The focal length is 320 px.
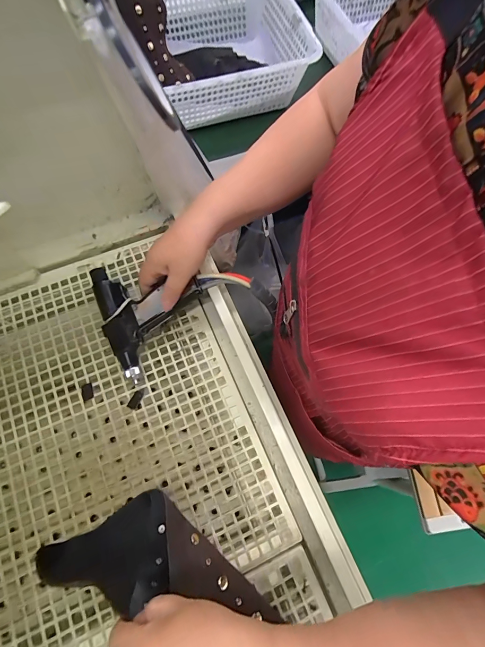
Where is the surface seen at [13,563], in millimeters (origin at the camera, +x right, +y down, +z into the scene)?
(-243, 255, 336)

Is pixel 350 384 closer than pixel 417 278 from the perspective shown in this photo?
No

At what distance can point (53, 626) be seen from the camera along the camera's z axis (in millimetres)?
323

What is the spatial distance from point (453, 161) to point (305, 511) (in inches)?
14.51

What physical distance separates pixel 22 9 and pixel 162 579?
0.50 meters

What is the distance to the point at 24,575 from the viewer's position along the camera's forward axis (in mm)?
333

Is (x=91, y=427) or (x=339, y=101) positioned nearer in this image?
(x=339, y=101)

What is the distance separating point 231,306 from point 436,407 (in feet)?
1.02

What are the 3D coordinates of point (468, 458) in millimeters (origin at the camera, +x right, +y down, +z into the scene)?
(110, 66, 154)

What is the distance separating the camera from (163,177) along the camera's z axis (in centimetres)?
40.6

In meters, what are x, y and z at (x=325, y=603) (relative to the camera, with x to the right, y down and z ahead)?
(0.088, 0.299, 0.339)

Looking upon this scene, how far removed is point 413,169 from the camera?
18.6cm

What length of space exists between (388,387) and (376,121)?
17.9cm

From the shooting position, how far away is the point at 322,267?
248mm

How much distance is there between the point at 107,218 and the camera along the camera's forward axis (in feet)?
1.56

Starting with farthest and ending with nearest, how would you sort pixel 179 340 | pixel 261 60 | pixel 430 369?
pixel 261 60 → pixel 179 340 → pixel 430 369

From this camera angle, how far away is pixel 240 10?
0.70m

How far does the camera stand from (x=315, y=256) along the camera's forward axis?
258 mm

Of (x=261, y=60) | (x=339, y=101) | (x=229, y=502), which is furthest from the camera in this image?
(x=261, y=60)

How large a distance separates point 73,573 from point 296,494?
241 millimetres

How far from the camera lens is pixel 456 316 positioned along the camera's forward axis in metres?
0.16

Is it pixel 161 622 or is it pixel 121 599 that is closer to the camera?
pixel 161 622

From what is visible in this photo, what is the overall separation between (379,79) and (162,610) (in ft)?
1.33
